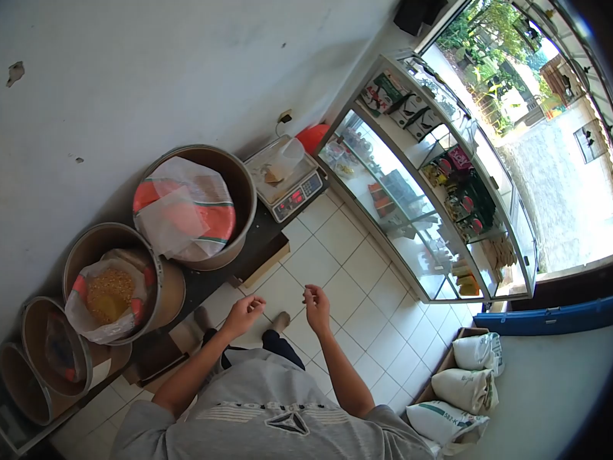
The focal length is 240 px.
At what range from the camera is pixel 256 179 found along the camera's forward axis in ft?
3.457

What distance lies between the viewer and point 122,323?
0.450 meters

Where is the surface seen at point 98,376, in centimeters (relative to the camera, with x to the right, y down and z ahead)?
(-68.4, 51.1, 44.1)

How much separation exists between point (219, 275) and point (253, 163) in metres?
0.559

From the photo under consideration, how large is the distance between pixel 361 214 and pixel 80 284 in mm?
1620

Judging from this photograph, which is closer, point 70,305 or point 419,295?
point 70,305

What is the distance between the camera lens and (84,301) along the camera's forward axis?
47.9 cm

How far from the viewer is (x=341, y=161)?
1.576m

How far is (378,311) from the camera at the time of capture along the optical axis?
1619 millimetres

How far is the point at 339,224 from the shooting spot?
1.735 metres

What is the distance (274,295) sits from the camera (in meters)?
1.550

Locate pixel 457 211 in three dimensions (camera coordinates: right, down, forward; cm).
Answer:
(79.8, -9.4, 105.4)

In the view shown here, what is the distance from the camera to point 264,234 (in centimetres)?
116.2

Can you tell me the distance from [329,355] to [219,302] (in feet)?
2.894

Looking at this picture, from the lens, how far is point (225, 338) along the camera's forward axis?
0.445 metres

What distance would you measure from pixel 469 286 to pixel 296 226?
4.337 ft

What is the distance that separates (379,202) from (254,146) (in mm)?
945

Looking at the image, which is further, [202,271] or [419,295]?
[419,295]

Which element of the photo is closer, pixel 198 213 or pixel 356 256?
pixel 198 213

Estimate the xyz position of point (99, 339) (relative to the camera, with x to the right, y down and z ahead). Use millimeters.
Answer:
(-533, 296, 390)

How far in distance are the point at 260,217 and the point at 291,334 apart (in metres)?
0.725

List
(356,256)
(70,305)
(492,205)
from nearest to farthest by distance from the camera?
(70,305), (492,205), (356,256)

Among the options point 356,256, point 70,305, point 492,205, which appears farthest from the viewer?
point 356,256
